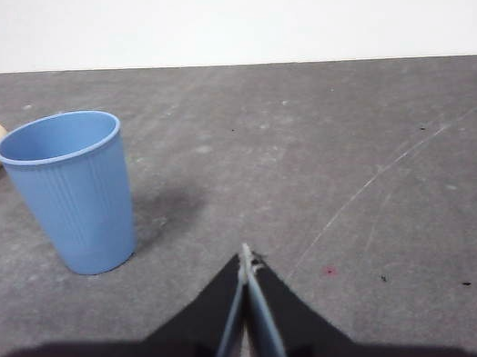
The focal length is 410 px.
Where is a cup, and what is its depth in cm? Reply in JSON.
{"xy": [62, 159], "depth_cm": 25.4}
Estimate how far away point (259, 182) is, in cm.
40.6
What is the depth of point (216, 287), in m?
0.10
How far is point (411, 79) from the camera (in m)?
0.60
